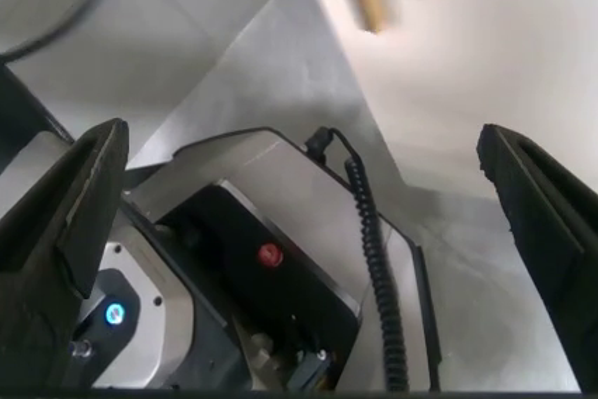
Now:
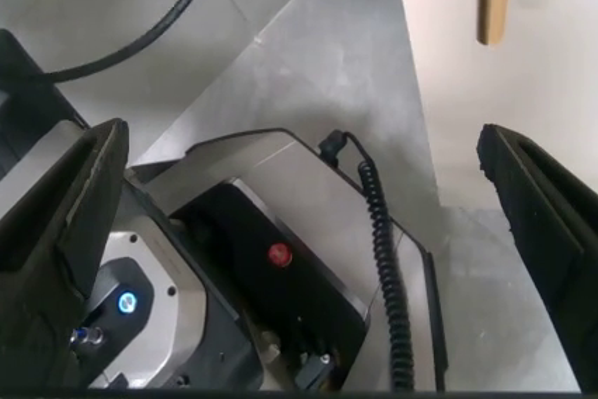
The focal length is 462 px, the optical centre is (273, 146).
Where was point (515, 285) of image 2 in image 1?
[505, 275]
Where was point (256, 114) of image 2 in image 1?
[241, 115]
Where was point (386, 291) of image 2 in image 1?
[377, 288]
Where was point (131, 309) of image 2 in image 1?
[118, 321]
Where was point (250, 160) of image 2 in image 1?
[238, 161]
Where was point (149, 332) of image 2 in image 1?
[137, 343]
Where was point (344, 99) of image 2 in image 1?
[328, 96]
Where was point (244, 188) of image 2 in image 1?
[232, 190]
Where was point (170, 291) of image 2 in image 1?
[156, 301]
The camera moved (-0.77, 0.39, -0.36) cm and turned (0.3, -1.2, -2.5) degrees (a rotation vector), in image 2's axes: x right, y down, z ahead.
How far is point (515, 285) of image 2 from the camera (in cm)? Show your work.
In image 1: (505, 275)
Lens distortion: small
With the camera's turn undone = (505, 275) rotated by (-0.3, 1.2, 2.5) degrees = (512, 289)
Disparity in y = 289 − 285 = 4 px, too small to triangulate
Depth ≈ 60.3 cm
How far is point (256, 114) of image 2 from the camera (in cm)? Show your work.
In image 1: (241, 115)
Lens distortion: small
With the camera's turn undone = (241, 115) rotated by (-0.3, 1.2, 2.5) degrees = (252, 116)
Disparity in x = 252 − 256 = -4 px, too small to triangulate
Depth ≈ 85.0 cm
